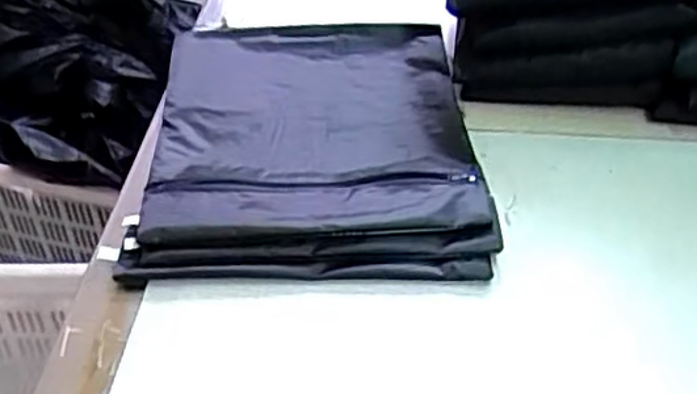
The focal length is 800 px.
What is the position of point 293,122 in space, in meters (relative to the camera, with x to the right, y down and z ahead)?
(-0.050, -0.068, 0.736)

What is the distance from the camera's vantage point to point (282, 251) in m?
0.59

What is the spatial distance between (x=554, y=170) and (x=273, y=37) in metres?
0.32

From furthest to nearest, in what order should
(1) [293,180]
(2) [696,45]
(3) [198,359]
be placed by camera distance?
(2) [696,45] → (1) [293,180] → (3) [198,359]

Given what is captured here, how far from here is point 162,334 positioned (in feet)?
1.87

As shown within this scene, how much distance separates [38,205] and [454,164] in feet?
3.05

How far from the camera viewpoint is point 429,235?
1.992 feet

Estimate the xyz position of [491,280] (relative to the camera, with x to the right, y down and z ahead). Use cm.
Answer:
(10.5, 6.1, 58.8)

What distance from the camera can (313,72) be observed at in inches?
31.29

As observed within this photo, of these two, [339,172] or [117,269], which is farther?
[339,172]

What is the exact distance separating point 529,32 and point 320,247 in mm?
306

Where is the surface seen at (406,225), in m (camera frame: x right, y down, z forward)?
(0.044, 0.022, 0.613)

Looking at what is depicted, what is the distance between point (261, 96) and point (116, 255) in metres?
0.23

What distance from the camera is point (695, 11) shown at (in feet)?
2.40

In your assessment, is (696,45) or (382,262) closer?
(382,262)

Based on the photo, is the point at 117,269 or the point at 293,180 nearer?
the point at 117,269

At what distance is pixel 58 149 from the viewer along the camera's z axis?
1288 millimetres

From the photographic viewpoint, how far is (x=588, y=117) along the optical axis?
75.2cm

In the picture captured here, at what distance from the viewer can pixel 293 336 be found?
581mm

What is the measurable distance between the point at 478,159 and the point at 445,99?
3.65 inches

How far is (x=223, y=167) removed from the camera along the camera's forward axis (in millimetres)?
673

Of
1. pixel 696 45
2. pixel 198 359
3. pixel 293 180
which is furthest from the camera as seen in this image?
pixel 696 45

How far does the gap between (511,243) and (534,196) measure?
0.07 metres
